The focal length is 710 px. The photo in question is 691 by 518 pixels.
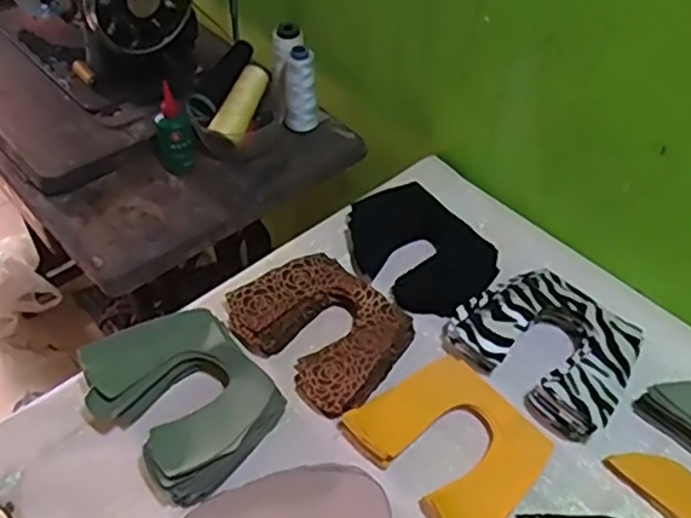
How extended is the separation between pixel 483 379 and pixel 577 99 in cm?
29.9

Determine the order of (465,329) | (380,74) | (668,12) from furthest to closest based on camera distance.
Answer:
(380,74) → (465,329) → (668,12)

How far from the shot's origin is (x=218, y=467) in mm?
593

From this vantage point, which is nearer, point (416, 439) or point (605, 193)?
point (416, 439)

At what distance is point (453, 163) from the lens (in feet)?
2.997

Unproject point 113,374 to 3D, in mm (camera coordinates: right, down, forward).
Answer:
(-212, 105, 646)

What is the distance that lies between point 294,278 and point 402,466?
221 mm

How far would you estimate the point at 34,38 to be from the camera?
1077 millimetres

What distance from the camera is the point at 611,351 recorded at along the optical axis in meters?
0.659

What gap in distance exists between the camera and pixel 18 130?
37.73 inches

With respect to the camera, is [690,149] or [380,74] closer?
[690,149]

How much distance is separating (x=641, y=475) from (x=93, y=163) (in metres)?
0.710

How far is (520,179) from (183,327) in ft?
1.394

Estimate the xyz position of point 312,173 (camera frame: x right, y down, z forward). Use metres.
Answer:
(-0.043, -0.111, 0.921)

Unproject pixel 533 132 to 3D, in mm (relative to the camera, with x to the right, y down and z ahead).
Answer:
(209, -141, 785)

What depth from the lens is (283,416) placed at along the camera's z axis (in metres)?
0.663

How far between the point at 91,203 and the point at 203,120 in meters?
0.171

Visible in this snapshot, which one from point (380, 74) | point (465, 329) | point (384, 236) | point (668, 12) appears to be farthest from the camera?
point (380, 74)

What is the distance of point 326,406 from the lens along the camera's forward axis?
0.653m

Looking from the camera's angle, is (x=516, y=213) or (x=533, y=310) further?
(x=516, y=213)

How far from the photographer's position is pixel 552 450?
616 mm

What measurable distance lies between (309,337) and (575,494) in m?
0.291

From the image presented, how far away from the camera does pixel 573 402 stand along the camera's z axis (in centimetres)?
61.6
